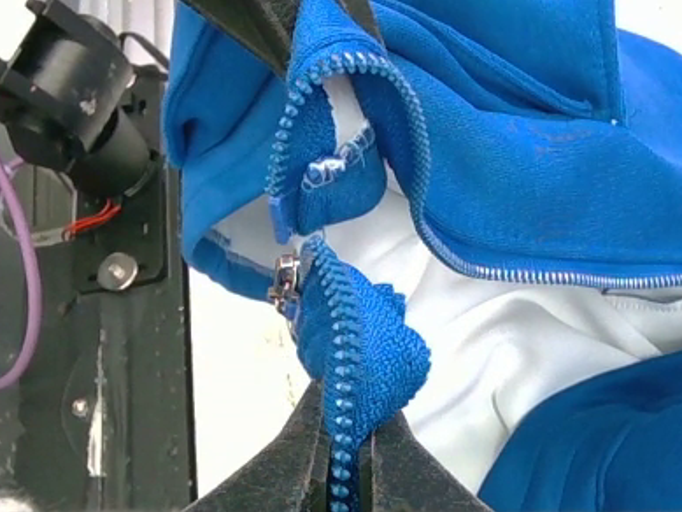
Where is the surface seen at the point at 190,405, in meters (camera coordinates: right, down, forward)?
(-0.101, 0.102, 0.465)

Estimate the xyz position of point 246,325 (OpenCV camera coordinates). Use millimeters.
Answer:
(-65, 49, 481)

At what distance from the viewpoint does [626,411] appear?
33.7cm

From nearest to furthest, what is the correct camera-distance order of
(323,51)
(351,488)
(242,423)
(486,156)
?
1. (351,488)
2. (323,51)
3. (486,156)
4. (242,423)

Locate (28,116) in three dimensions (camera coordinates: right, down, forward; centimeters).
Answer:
(-18.8, -8.4, 43.4)

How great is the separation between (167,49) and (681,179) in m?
0.478

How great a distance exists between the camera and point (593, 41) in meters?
0.223

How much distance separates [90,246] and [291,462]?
0.473 m

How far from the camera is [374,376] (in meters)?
0.117

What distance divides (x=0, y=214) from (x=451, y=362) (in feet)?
1.267

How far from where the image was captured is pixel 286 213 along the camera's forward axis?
14.3cm

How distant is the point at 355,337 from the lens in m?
0.119

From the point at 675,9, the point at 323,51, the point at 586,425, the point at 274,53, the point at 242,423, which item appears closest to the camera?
the point at 323,51

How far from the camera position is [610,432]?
0.325 meters

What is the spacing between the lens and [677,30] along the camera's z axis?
0.511m

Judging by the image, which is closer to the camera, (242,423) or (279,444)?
(279,444)

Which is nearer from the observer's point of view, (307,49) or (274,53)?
(307,49)

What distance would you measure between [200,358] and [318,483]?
0.398 meters

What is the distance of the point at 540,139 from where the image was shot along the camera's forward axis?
212 mm

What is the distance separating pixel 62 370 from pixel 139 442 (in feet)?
0.275

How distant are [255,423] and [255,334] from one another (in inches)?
2.45

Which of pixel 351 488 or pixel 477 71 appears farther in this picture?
pixel 477 71

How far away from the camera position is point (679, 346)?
35.8 centimetres
